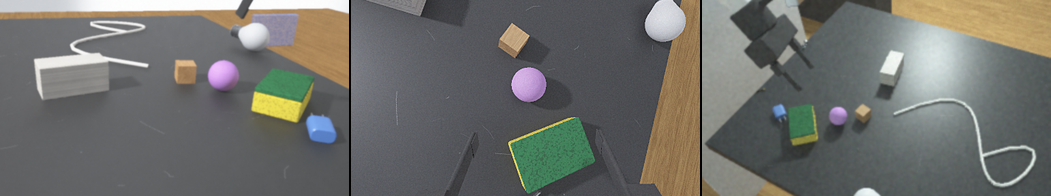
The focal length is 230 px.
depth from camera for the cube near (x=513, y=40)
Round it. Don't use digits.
twenty-eight centimetres
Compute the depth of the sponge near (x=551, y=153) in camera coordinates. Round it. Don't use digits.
twenty-seven centimetres
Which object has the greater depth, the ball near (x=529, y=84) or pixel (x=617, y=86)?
pixel (x=617, y=86)
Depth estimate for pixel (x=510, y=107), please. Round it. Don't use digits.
thirty centimetres
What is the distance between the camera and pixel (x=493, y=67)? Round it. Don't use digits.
thirty centimetres
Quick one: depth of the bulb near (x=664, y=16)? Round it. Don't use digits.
thirty centimetres
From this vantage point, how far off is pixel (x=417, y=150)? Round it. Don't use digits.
twenty-seven centimetres
